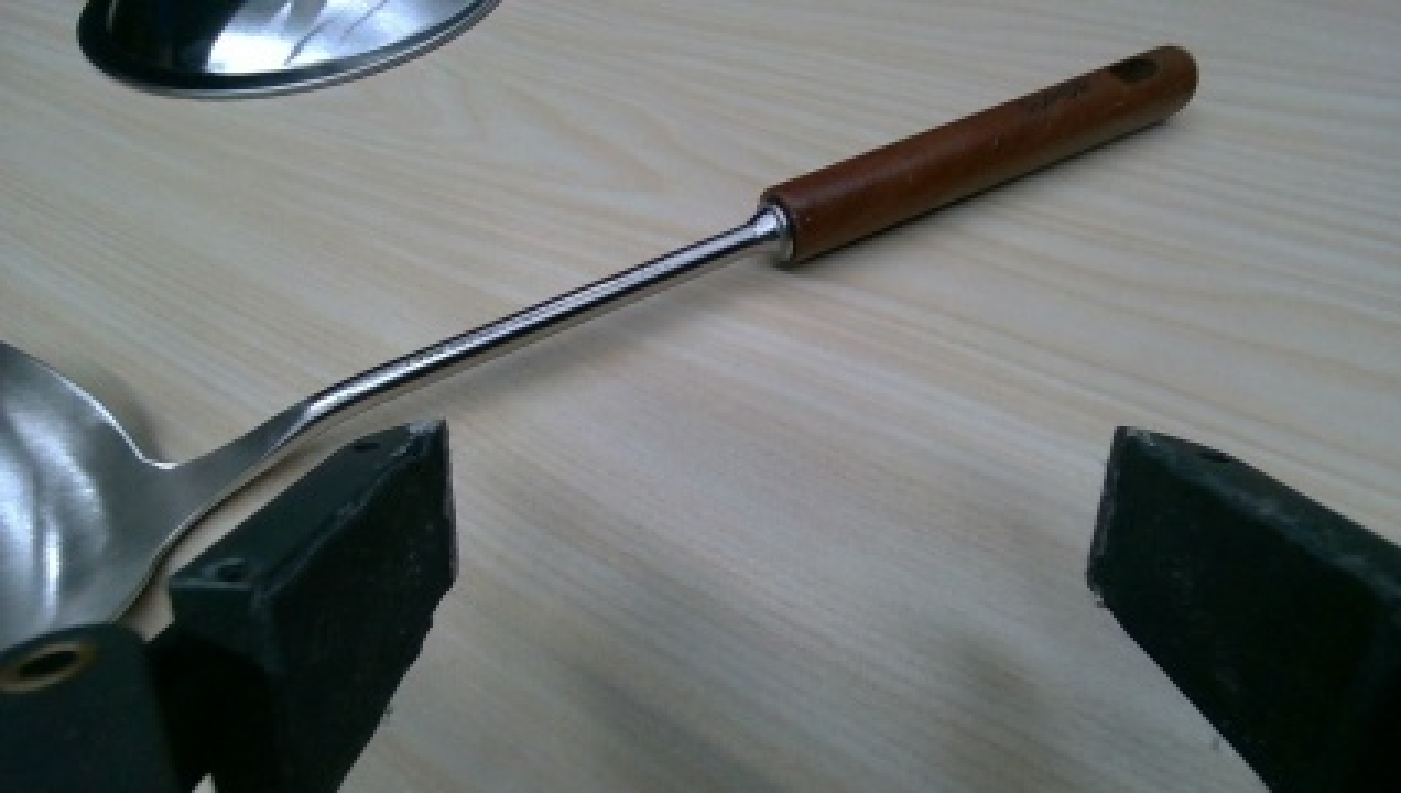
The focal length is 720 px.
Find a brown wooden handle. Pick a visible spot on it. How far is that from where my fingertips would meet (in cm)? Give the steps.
Where the fingertips would meet: at (756, 438), depth: about 11.2 cm
Brown wooden handle: at (873, 189), depth: about 16.0 cm
Forward = object depth - fingertip depth = 16.0 - 11.2 = 4.8 cm
Right of the fingertips: about 3.0 cm
Down from the fingertips: about -5.2 cm
Straight-line distance = sqrt(forward^2 + right^2 + down^2) = sqrt(4.8^2 + 3.0^2 + (-5.2)^2) = 7.7 cm
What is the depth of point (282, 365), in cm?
15.4
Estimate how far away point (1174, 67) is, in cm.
18.1
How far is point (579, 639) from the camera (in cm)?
11.7
